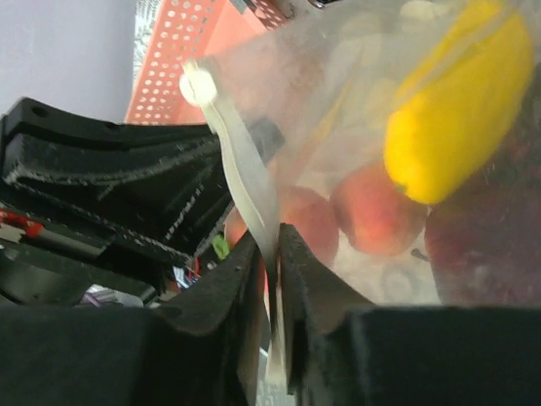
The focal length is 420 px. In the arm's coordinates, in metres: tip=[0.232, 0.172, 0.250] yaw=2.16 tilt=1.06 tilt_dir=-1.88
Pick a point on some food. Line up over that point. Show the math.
Food: pixel (380, 218)
Where the gripper would land: (338, 213)
Error right in the image ≈ 0.012 m
Error up in the image ≈ -0.002 m
Image right, in the arm's axes = (cos(yaw), sin(yaw)) = (cos(2.16), sin(2.16)) = (-0.556, 0.831)
Image up, in the arm's axes = (-sin(yaw), cos(yaw)) = (-0.831, -0.556)
Move = error right × image right + error up × image up = 0.012 × (-0.556, 0.831) + (-0.002) × (-0.831, -0.556) = (-0.005, 0.011) m
New position = tip + move = (0.232, 0.172) + (-0.005, 0.011) = (0.227, 0.183) m
Distance to move = √((-0.005)² + 0.011²) = 0.012 m
Lined up before the move (within 0.02 m)? 0.012 < 0.02, so yes
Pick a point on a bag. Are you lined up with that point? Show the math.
Bag: pixel (469, 96)
Where the gripper would land: (338, 213)
Error right in the image ≈ 0.026 m
Error up in the image ≈ 0.049 m
Image right, in the arm's axes = (cos(yaw), sin(yaw)) = (cos(2.16), sin(2.16)) = (-0.556, 0.831)
Image up, in the arm's axes = (-sin(yaw), cos(yaw)) = (-0.831, -0.556)
Move = error right × image right + error up × image up = 0.026 × (-0.556, 0.831) + 0.049 × (-0.831, -0.556) = (-0.055, -0.006) m
New position = tip + move = (0.232, 0.172) + (-0.055, -0.006) = (0.177, 0.166) m
Distance to move = √((-0.055)² + (-0.006)²) = 0.055 m
Lined up (within 0.02 m)? 0.055 ≥ 0.02, so no
